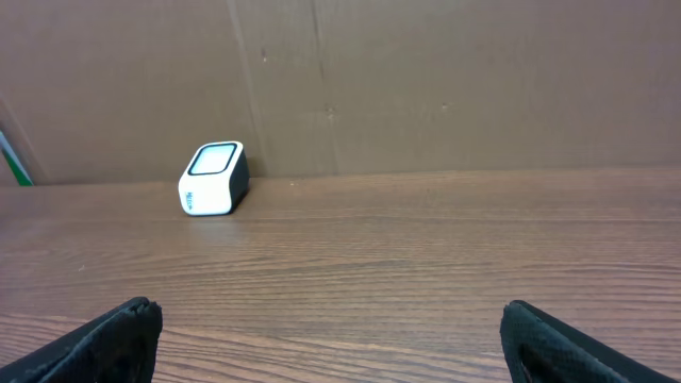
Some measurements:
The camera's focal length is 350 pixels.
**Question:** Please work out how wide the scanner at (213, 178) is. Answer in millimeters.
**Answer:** 121 millimeters.

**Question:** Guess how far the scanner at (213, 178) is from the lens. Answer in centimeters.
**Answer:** 55.4 centimeters.

